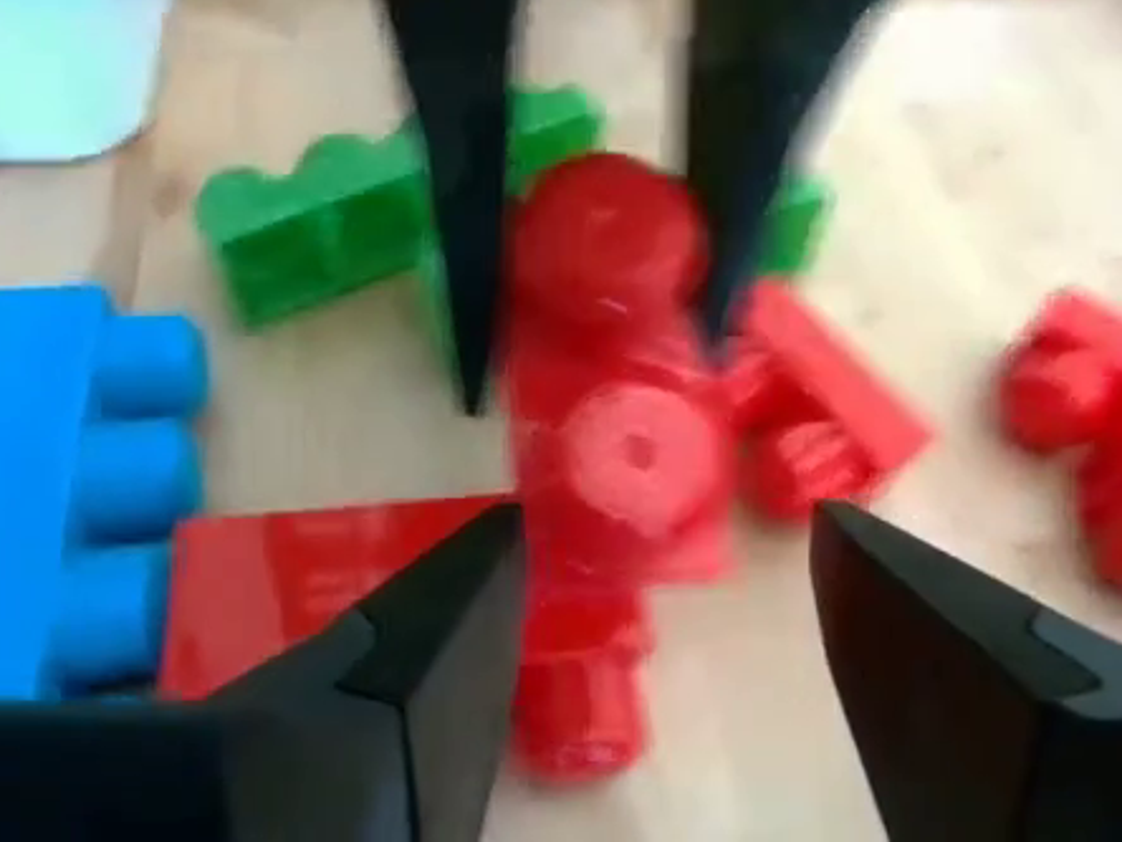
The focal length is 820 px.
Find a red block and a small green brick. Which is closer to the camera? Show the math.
Red block: pixel (842, 433), depth ≈ 20.4 cm
Small green brick: pixel (319, 231), depth ≈ 22.6 cm
Compare the depths: 20.4 < 22.6
Closer: red block
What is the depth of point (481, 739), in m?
0.083
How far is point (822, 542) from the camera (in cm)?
10.1
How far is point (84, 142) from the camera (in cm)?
25.8
